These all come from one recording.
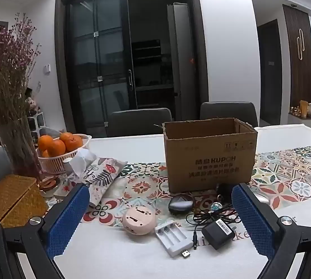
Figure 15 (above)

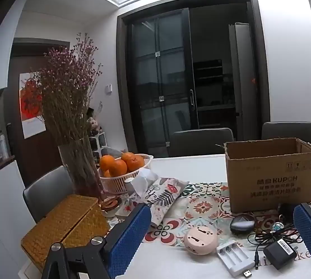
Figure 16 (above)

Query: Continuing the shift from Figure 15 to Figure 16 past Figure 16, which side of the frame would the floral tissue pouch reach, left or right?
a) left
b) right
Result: b) right
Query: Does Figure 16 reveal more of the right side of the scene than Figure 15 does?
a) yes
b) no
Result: b) no
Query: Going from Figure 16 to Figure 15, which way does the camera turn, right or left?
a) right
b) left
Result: a) right
